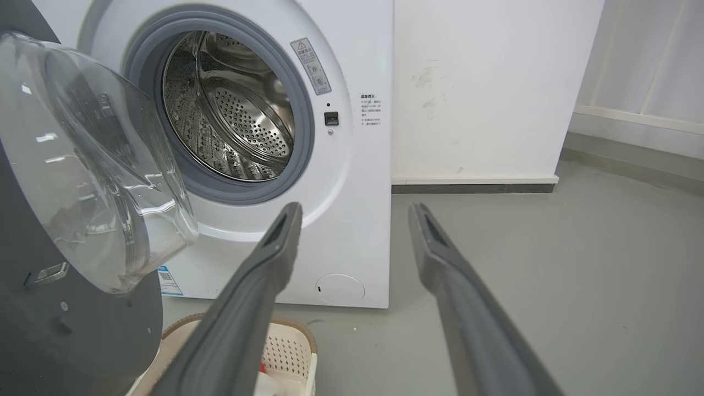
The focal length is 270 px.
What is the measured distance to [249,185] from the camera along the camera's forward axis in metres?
0.562

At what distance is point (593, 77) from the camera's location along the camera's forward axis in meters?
1.219

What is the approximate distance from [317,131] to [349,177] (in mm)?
94

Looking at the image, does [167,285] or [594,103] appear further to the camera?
[594,103]

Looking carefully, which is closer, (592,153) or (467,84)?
(467,84)

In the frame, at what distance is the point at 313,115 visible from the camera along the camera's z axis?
0.442 m

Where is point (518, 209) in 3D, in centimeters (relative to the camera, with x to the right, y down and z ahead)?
(62.6, 5.1, 99.1)

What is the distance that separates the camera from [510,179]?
1058 mm

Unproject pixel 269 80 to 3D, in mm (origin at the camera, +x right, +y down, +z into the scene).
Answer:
(-227, -333, 778)

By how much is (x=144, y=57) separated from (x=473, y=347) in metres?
0.573

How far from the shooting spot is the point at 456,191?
1110mm

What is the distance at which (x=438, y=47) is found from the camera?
862 mm

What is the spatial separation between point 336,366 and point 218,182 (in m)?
0.461

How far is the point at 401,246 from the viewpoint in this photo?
874mm

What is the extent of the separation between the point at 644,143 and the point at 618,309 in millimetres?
1130

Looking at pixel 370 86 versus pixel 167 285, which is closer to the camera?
pixel 370 86

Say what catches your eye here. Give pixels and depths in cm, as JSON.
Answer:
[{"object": "big white front-loading washing machine", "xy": [358, 165], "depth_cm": 45.4}, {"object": "cream perforated laundry basket", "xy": [285, 352], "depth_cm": 52.7}]

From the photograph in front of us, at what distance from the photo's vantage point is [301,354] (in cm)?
50.9
